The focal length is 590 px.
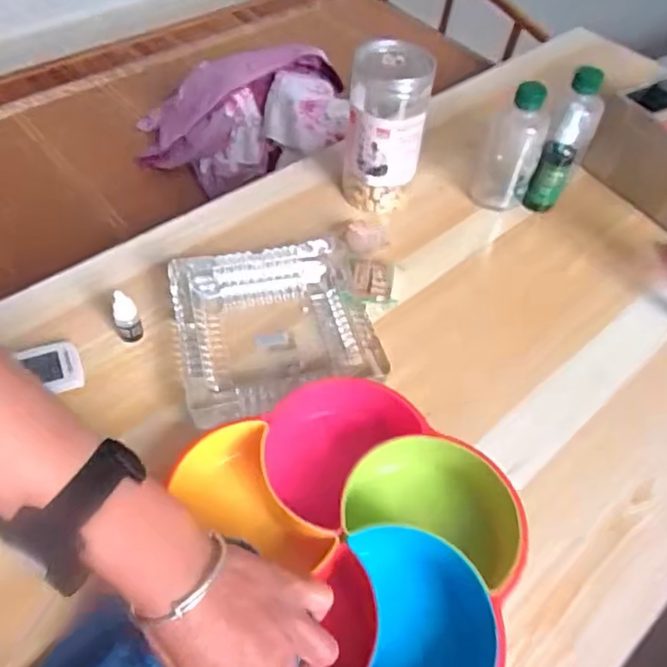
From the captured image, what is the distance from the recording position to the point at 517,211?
0.725 meters

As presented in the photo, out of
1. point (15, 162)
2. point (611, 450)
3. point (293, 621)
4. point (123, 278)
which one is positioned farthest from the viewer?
point (15, 162)

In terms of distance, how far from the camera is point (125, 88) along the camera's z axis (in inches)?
56.99

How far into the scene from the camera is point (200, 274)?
59.2cm

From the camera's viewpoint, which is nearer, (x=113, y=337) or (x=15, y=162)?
(x=113, y=337)

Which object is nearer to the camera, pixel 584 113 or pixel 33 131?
pixel 584 113

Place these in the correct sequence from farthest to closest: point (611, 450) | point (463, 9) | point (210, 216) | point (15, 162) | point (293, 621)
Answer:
point (463, 9) > point (15, 162) > point (210, 216) > point (611, 450) > point (293, 621)

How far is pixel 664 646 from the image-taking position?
804 mm

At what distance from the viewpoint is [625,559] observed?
469mm

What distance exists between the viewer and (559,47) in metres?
0.949

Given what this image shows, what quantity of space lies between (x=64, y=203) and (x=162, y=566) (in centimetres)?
124.7

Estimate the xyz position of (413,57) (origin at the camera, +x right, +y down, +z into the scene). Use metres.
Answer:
(0.081, -0.282, 0.604)

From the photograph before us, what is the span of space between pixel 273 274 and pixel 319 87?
0.702m

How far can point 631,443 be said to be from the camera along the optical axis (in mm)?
539

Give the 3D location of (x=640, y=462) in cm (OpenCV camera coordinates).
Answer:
(27.3, 11.4, 52.6)

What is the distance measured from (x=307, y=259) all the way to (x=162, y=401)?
205 mm

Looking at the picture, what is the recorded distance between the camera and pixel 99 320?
0.587 metres

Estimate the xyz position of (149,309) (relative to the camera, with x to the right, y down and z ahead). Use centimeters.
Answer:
(-18.5, -2.4, 59.3)

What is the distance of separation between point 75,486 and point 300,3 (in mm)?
1719

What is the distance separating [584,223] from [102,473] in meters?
0.619

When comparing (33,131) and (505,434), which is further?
(33,131)

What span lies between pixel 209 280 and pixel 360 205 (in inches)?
8.55

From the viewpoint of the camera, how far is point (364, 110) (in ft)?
2.017
